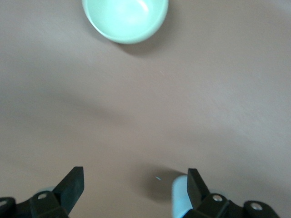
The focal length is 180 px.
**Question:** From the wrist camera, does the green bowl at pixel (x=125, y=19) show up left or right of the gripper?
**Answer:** Left.

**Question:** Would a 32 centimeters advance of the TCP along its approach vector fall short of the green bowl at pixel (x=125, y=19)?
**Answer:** Nope.

